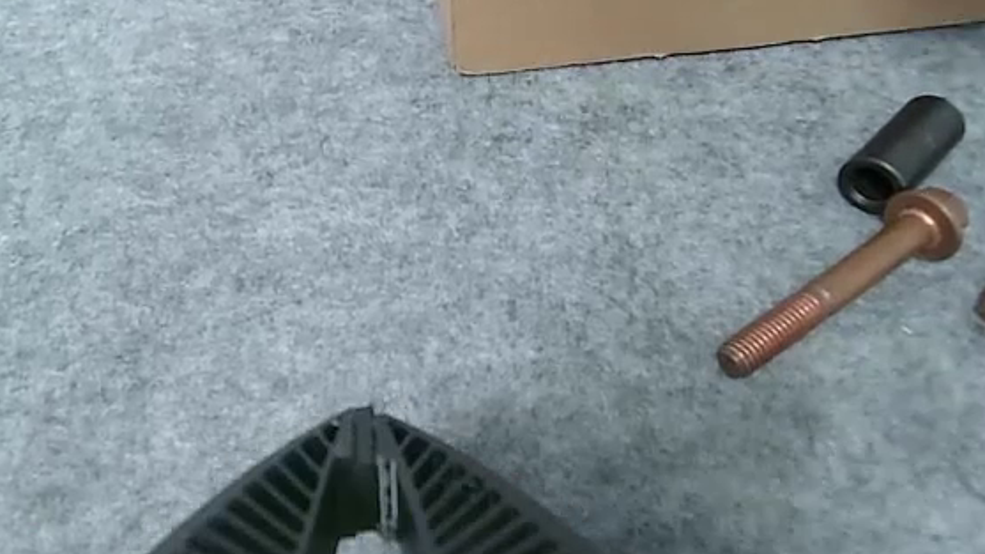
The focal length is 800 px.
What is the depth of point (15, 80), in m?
0.27
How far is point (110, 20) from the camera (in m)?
0.28
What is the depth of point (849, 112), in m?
0.24
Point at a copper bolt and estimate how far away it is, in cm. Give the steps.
Pixel: (927, 220)
Edges: (724, 343), (962, 202)
Size in the image = sqrt((962 - 724)**2 + (343 - 202)**2) = 277 px
Physical size ~ 7.1 cm
Distance = focal length * physical size / size in the image = 800 * 7.1 / 277 = 20.5 cm
